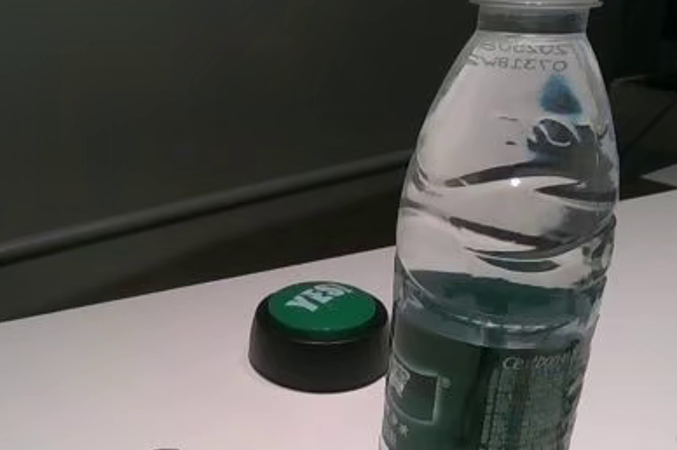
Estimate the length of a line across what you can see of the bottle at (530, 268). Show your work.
Actual span ≈ 5.7 cm
Edges: (396, 255), (607, 276)
Span in pixels = sqrt((607 - 396)^2 + (276 - 255)^2) = 212 px
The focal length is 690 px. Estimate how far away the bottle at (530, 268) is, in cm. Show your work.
Distance from the camera = focal length * actual span / span in pixels = 690 * 5.7 / 212 = 18.6 cm
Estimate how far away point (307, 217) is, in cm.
94.4
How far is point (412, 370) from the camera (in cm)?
20.7
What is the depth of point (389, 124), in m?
0.948
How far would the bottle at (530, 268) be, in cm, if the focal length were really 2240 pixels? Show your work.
Distance from the camera = focal length * actual span / span in pixels = 2240 * 5.7 / 212 = 60.2 cm
